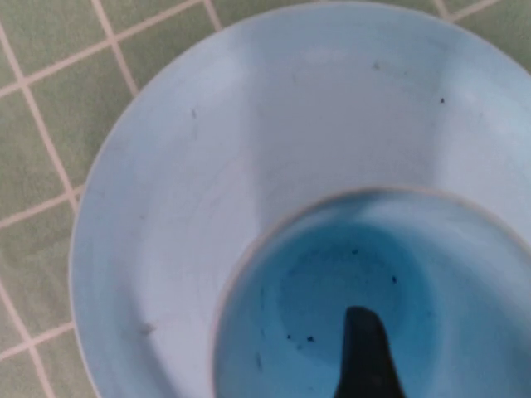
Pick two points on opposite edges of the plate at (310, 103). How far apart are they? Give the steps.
Real span ≈ 17.5 cm
Edge pixels: (70, 284), (520, 67)
Span in the image = √((520 − 70)² + (284 − 67)²) = 500 px
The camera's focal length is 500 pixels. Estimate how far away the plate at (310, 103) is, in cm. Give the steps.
Distance from the camera = focal length × real span ÷ span in the image = 500 × 17.5 ÷ 500 = 17.5 cm
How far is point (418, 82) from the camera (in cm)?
18.3
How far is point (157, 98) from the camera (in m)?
0.18
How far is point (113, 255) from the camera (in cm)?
18.1
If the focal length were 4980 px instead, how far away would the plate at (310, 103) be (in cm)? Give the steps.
Distance from the camera = focal length × real span ÷ span in the image = 4980 × 17.5 ÷ 500 = 174.3 cm
